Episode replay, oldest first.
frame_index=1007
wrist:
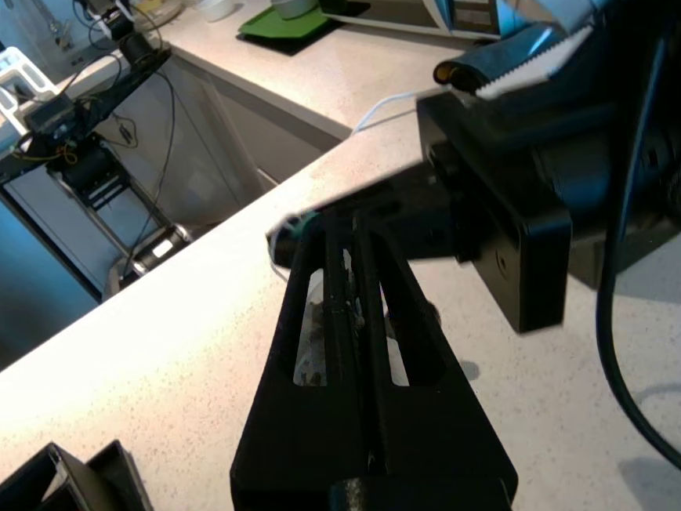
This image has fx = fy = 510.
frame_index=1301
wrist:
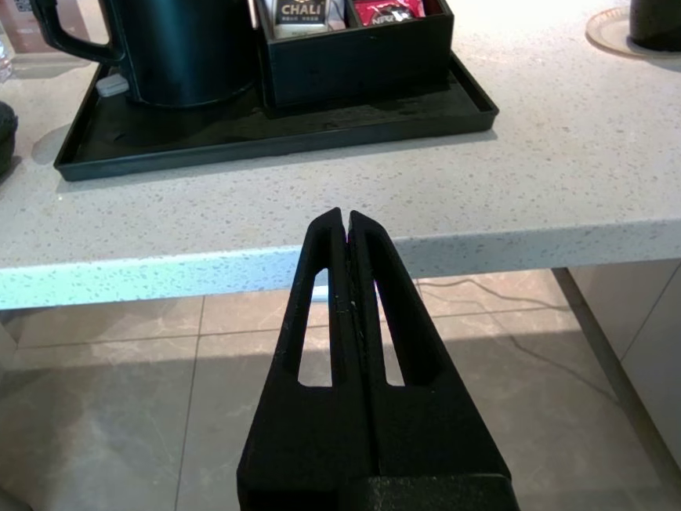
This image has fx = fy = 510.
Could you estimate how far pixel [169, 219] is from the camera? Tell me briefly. About 0.36 metres.
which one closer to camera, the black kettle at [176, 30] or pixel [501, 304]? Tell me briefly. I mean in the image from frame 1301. The black kettle at [176, 30], it seems.
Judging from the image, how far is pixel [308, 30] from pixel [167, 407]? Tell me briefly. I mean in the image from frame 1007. About 0.86 metres.
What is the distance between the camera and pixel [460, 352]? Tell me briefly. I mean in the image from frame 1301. Maybe 1.30 metres.
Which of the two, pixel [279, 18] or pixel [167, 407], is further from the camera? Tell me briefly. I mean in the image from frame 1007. Looks like pixel [279, 18].
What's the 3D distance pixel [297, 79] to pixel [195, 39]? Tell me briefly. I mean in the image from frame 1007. They're about 0.58 metres apart.
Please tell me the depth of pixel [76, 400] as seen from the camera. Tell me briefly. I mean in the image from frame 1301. It's 1.27 metres away.
